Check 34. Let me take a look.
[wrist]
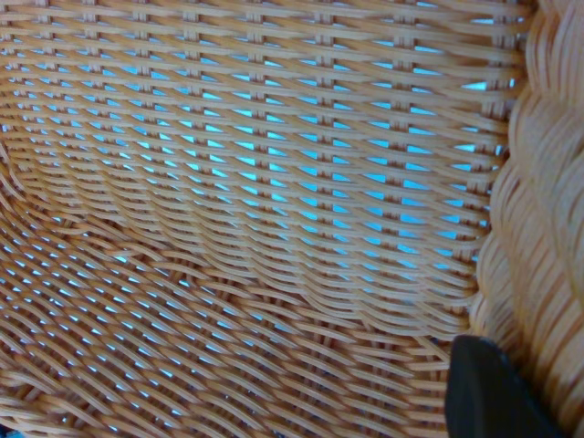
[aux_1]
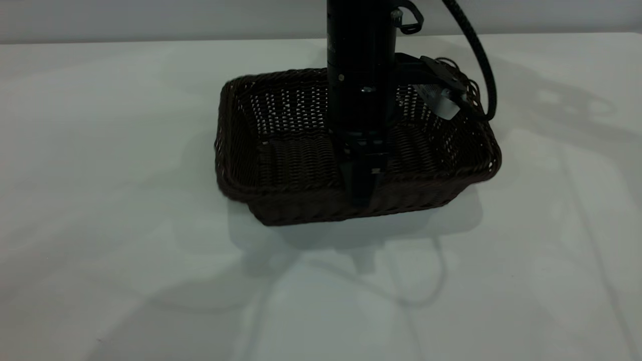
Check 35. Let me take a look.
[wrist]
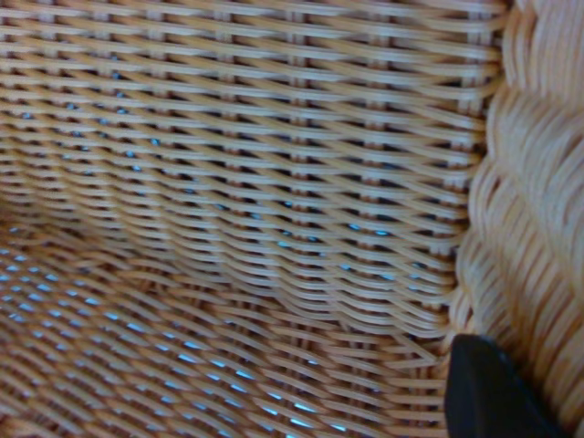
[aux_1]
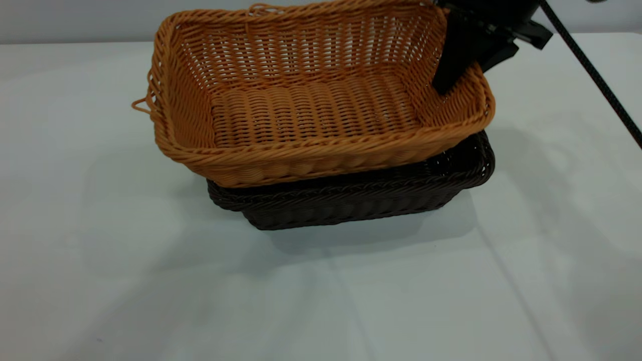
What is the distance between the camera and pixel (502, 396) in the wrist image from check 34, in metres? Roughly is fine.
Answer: 0.10 m or so.
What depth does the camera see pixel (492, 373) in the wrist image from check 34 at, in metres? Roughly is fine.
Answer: The depth is 0.10 m.
